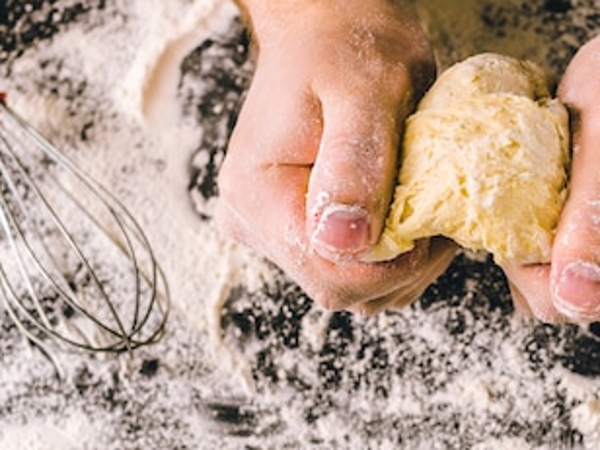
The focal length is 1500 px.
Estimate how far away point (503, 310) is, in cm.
60.4
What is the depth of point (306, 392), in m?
0.603
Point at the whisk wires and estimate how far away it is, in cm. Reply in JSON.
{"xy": [51, 232], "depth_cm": 62.5}
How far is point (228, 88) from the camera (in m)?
0.628
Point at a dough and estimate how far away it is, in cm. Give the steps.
Location: (482, 164)
Edge pixels: (450, 238), (526, 63)
Size in the image = √((526 − 450)² + (238 − 63)²) = 191 px
Actual size ≈ 6.3 cm
Depth = focal length × actual size ÷ size in the image = 1500 × 6.3 ÷ 191 = 49.5 cm
